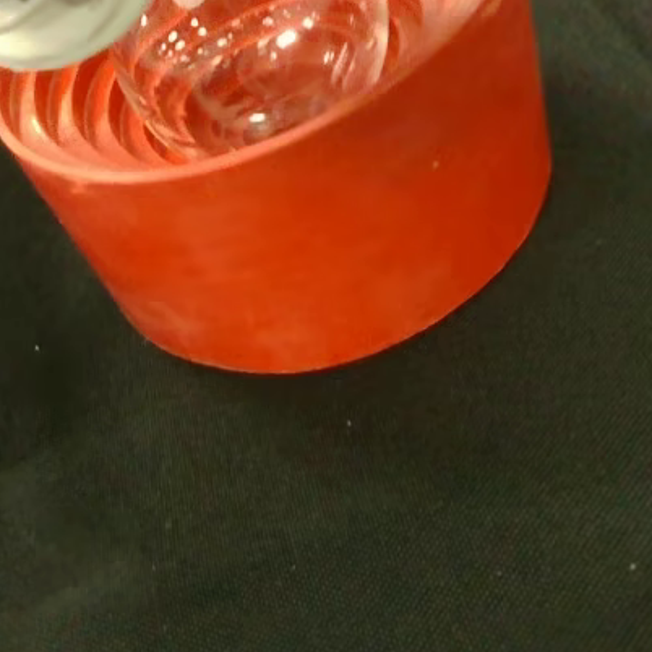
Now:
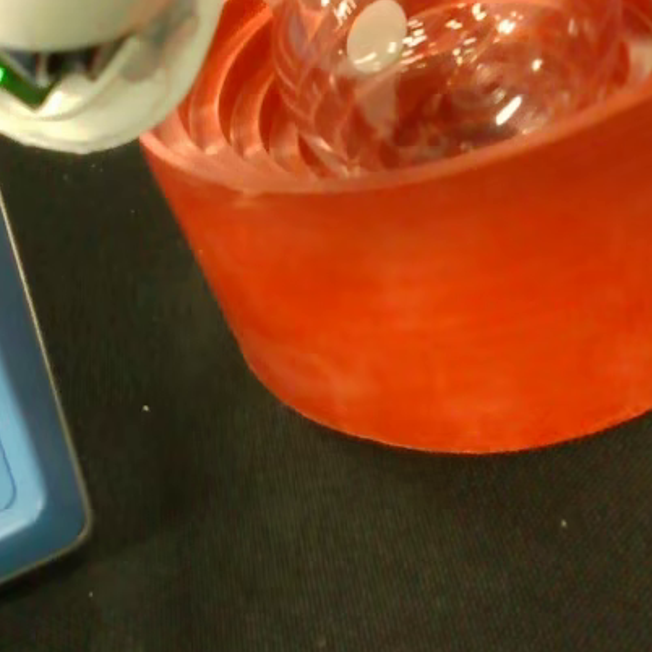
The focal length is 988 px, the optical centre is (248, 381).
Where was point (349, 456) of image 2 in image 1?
[195, 379]
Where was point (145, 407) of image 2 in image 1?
[36, 347]
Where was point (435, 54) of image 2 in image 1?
[236, 53]
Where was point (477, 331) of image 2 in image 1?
[269, 280]
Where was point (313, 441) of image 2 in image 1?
[168, 369]
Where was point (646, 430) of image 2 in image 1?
[415, 347]
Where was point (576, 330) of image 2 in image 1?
[344, 275]
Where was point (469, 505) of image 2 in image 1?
[282, 413]
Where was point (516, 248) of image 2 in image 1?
[284, 219]
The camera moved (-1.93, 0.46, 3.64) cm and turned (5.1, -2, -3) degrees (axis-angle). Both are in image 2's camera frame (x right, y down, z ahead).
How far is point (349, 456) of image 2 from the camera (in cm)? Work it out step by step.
In image 1: (195, 379)
Lens distortion: small
Without the rotation = (195, 379) rotated by (-5.1, 2, 3) degrees = (227, 465)
Parallax in x = 227 - 349 = -122 px
Pixels from centre = 227 - 248 = -21 px
Depth = (focal length × move right - pixels from centre × move ahead) / parallax = (988 × (-1.93) - (-21) × 3.64) / (-122) = (-1906.84 - (-76.44)) / (-122) = -1830.4 / (-122) = 15.0 cm
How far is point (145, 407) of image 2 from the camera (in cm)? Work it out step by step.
In image 1: (36, 347)
Lens distortion: small
Without the rotation = (36, 347) rotated by (-5.1, 2, 3) degrees = (72, 425)
Parallax in x = 72 - 145 = -73 px
Pixels from centre = 72 - 248 = -176 px
Depth = (focal length × move right - pixels from centre × move ahead) / parallax = (988 × (-1.93) - (-176) × 3.64) / (-73) = (-1906.84 - (-640.64)) / (-73) = -1266.2 / (-73) = 17.3 cm
